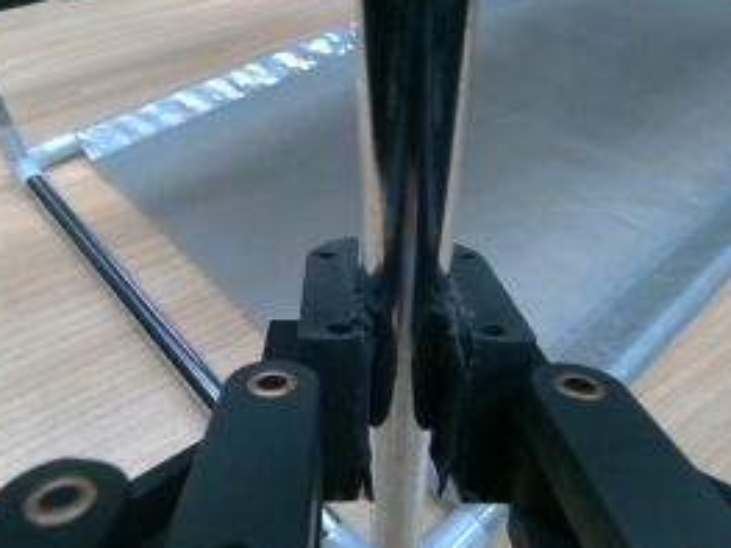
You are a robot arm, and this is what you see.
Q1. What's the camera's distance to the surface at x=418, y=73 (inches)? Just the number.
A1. 2.6

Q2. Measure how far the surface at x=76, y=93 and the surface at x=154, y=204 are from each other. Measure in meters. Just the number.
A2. 0.135

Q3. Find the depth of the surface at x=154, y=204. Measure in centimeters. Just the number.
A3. 26.9

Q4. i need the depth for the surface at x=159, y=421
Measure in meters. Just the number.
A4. 0.189

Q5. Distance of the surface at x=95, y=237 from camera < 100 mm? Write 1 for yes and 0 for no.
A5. 0

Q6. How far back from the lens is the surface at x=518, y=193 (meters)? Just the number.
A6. 0.273

